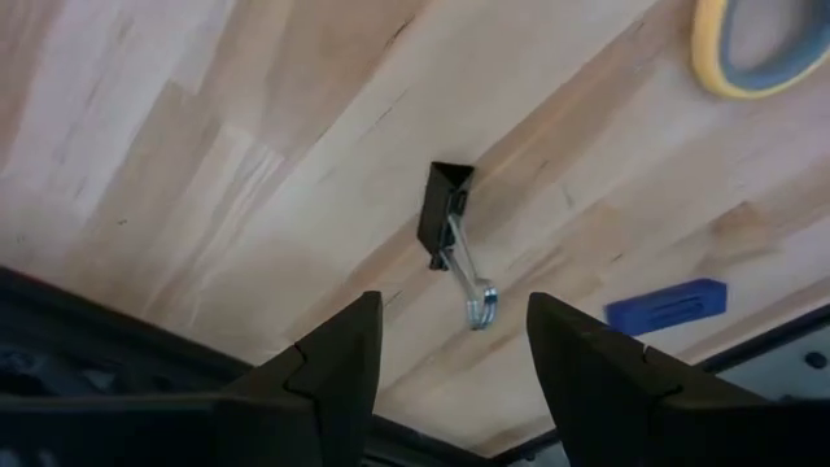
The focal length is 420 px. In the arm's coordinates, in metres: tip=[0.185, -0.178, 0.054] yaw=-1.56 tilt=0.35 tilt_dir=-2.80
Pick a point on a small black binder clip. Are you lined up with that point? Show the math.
Small black binder clip: pixel (446, 227)
Spot straight below the gripper: (432, 209)
Gap right in the image ~ 0.005 m
Gap up in the image ~ -0.005 m
Image right, in the arm's axes = (cos(yaw), sin(yaw)) = (cos(-1.56), sin(-1.56)) = (0.011, -1.000)
Image up, in the arm's axes = (-sin(yaw), cos(yaw)) = (1.000, 0.011)
Move = gap right * image right + gap up * image up = 0.005 * (0.011, -1.000) + (-0.005) * (1.000, 0.011) = (-0.005, -0.005) m
Goal = tip + move = (0.185, -0.178) + (-0.005, -0.005) = (0.180, -0.183) m
Distance to move = sqrt((-0.005)**2 + (-0.005)**2) = 0.007 m
Lined up (within 0.02 m)? 0.007 < 0.02, so yes
